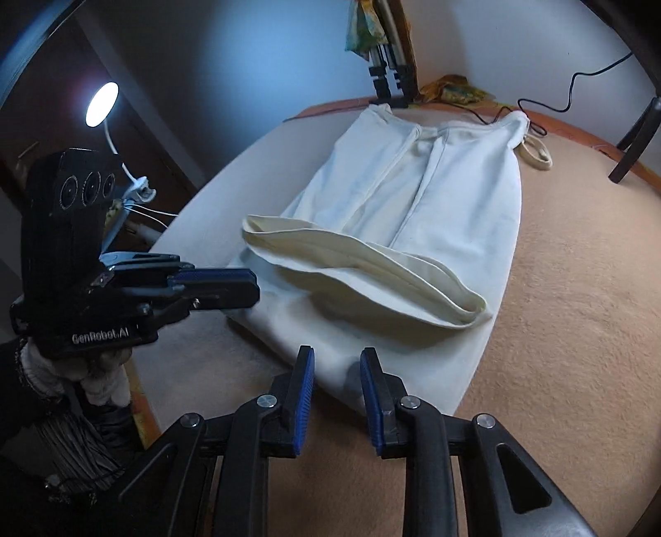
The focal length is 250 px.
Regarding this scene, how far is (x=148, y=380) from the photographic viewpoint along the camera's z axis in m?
0.188

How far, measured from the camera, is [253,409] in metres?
0.071

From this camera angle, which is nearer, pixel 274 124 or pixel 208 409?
pixel 208 409

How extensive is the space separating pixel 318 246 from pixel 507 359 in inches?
4.90

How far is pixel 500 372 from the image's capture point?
0.361 ft

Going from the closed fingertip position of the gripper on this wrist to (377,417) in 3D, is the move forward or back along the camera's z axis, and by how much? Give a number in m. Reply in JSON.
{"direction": "back", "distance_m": 0.058}

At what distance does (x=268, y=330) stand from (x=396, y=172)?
173 millimetres

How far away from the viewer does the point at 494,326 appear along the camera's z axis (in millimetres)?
124

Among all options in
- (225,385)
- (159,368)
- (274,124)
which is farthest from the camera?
(274,124)

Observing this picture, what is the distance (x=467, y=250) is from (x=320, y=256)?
0.299 ft

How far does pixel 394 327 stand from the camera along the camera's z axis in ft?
0.429

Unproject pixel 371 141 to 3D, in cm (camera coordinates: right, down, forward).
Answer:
(4.3, -15.5, 24.4)

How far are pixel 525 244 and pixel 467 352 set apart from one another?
91mm

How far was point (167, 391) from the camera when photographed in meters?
0.174

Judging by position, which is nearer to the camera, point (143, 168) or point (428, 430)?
point (428, 430)

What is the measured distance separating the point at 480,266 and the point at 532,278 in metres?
0.040

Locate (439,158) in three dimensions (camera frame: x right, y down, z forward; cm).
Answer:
(9.9, -11.6, 20.1)

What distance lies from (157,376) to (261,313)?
146mm

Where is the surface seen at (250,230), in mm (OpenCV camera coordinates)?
(-53, -35, 160)

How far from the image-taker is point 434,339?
0.393 ft

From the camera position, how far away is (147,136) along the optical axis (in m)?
0.975

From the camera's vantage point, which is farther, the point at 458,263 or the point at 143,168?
the point at 143,168

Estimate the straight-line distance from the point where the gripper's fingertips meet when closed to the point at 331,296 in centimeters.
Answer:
3.2

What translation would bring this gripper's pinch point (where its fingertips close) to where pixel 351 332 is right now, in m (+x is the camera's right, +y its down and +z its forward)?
(0.010, -0.010, 0.009)

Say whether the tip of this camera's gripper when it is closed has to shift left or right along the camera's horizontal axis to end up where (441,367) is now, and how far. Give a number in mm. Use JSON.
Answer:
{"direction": "right", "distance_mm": 53}

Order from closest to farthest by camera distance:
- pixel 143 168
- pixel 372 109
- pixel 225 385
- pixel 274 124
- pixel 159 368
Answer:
pixel 225 385
pixel 159 368
pixel 372 109
pixel 274 124
pixel 143 168

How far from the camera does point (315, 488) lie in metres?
0.112
